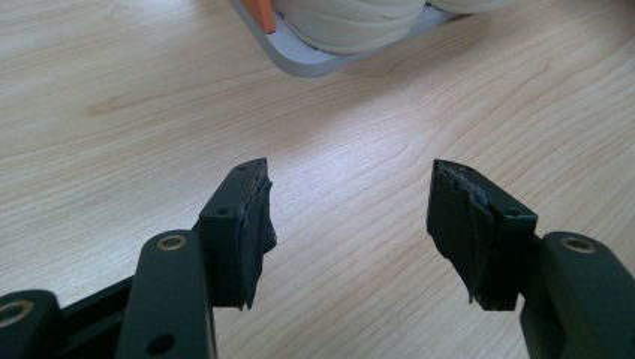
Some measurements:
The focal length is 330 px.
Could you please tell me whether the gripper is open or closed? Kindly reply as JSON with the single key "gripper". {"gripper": "open"}
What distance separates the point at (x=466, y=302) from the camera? about 6.6 inches
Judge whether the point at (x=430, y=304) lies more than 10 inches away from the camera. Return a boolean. false
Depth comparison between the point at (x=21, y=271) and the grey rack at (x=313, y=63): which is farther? the grey rack at (x=313, y=63)
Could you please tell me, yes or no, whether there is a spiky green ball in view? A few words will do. No, there isn't one.
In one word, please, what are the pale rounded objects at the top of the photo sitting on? Tray
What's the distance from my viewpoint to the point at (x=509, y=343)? about 6.5 inches
